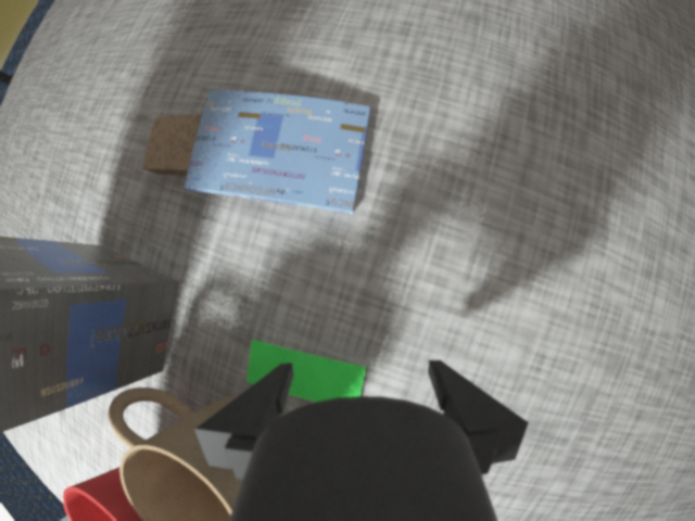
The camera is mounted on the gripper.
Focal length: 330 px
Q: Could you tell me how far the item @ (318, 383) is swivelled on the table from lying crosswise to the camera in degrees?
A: 10
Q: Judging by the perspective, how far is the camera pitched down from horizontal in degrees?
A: 81
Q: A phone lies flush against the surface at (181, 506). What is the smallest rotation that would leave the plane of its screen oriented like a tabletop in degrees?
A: 88
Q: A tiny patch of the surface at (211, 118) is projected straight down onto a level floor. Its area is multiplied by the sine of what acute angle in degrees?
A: 79
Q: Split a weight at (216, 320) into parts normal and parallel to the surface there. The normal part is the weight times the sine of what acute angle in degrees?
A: 90
